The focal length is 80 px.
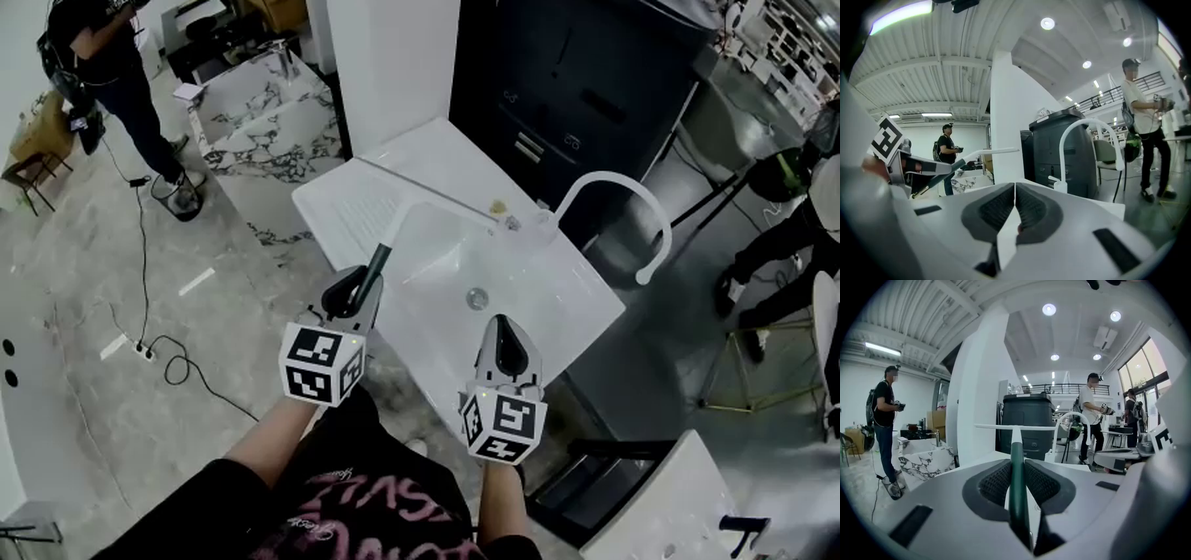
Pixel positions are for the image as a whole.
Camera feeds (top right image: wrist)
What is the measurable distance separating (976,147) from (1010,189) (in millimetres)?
3874

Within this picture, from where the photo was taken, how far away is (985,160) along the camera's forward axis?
5.286ft

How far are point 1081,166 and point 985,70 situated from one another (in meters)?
2.323

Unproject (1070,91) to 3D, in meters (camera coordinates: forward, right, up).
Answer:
(4.318, 3.498, 3.182)

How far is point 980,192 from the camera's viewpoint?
7.3 centimetres

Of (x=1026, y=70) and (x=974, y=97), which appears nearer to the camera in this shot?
(x=974, y=97)

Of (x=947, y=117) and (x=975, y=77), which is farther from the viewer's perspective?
(x=947, y=117)

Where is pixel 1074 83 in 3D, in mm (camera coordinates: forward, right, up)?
(3958, 3660, 3628)

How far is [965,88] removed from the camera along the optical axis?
1.894 metres

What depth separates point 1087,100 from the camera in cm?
406.5

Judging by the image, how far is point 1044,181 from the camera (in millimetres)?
719

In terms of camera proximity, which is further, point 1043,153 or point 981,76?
point 981,76

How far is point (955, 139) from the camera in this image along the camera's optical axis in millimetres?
3212

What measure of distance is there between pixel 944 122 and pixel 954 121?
529 millimetres

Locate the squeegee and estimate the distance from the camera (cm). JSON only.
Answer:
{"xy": [952, 168], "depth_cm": 17.7}

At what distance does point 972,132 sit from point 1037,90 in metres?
3.232

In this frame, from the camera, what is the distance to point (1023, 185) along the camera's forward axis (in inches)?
3.62

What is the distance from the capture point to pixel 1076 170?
503mm
